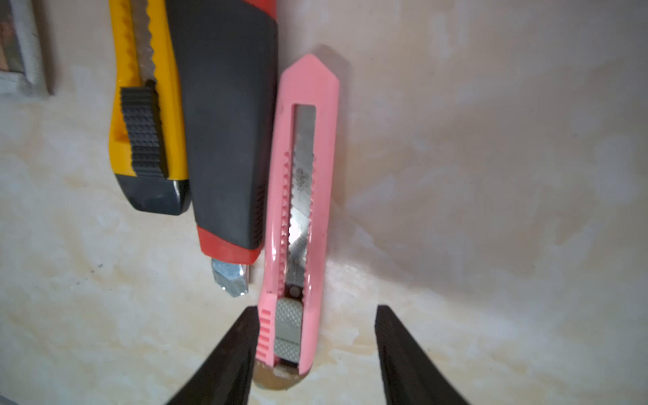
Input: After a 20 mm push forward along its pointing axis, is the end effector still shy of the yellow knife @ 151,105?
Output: Yes
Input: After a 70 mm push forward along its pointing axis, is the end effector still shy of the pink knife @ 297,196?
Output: No
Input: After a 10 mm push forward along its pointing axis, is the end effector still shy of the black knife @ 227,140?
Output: Yes
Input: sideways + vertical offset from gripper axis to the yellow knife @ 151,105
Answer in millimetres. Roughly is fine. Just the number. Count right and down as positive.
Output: [-66, -77]
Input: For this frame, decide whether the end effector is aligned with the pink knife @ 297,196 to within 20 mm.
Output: No
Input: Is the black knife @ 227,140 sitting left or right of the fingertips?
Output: left
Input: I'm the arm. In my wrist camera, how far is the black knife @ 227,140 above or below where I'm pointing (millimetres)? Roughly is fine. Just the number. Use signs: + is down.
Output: -65
